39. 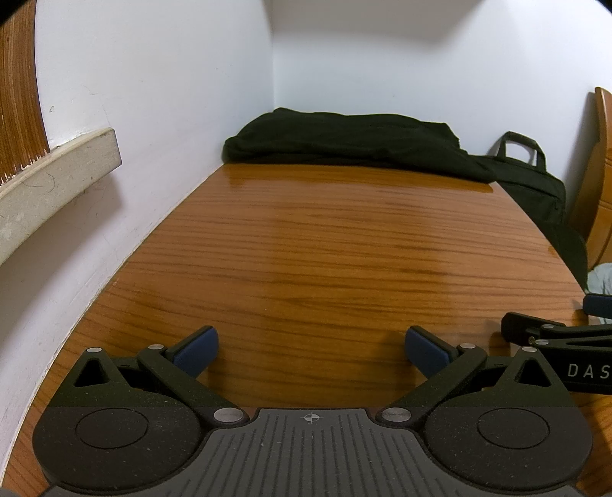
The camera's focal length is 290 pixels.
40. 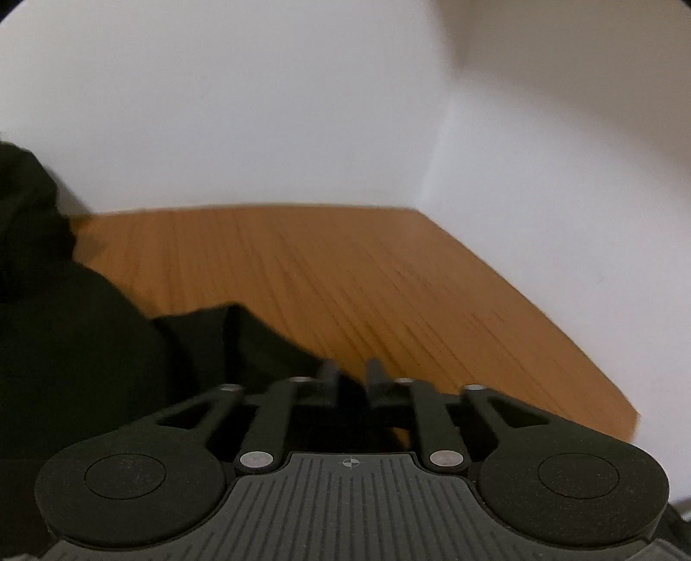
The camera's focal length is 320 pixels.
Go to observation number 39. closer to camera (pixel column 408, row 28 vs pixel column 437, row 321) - pixel column 437, row 321
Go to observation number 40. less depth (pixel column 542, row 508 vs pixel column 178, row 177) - pixel column 542, row 508
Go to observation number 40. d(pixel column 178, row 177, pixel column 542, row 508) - 0.461 meters
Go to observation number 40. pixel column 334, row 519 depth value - 0.042 meters
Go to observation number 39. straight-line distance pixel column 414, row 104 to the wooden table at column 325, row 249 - 0.677 meters
